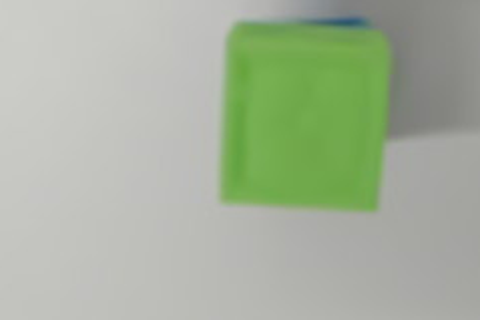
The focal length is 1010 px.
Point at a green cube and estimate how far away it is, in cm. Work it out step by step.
Pixel: (306, 127)
Edges: (226, 111), (387, 120)
Size in pixels = √((387 − 226)² + (120 − 111)²) = 161 px
Actual size ≈ 5.2 cm
Depth = focal length × actual size / size in pixels = 1010 × 5.2 / 161 = 32.6 cm
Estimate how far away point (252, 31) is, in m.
0.358
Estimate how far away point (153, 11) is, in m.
0.427
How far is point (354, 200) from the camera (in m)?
0.339
